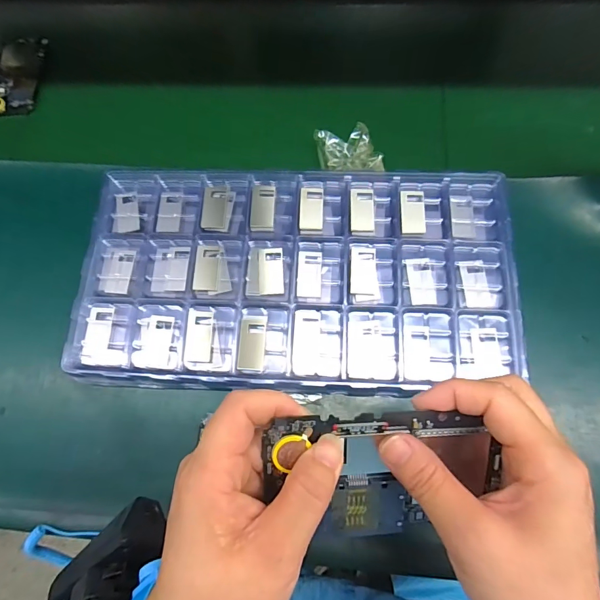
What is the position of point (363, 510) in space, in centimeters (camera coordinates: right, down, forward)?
(3.2, 10.7, 20.0)

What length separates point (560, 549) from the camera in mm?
150

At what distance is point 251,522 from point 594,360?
0.337 metres

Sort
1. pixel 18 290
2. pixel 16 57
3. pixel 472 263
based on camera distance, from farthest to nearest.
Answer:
1. pixel 16 57
2. pixel 18 290
3. pixel 472 263

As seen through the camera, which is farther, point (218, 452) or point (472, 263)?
point (472, 263)

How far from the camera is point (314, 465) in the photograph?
0.582 ft

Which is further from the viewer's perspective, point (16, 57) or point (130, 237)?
point (16, 57)

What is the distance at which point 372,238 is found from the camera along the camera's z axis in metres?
0.363

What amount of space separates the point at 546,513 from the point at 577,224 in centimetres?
31.7

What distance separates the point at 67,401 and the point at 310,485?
284mm

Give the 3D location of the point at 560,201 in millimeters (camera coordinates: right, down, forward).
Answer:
(255, -96, 382)

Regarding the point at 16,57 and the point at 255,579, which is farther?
the point at 16,57

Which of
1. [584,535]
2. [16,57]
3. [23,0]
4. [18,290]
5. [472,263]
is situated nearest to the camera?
[584,535]

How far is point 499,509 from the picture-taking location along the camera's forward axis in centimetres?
16.5

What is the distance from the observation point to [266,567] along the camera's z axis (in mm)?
158

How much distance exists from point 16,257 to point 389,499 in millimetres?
428

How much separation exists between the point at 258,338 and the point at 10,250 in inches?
11.52

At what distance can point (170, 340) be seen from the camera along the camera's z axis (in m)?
0.347

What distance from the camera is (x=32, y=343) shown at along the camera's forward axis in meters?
0.378

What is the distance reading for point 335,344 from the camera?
33.5 centimetres

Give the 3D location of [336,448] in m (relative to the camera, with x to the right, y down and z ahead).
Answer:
(0.017, 0.071, 0.187)

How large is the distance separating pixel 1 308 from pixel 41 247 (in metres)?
0.074

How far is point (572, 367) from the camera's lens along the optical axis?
347 millimetres
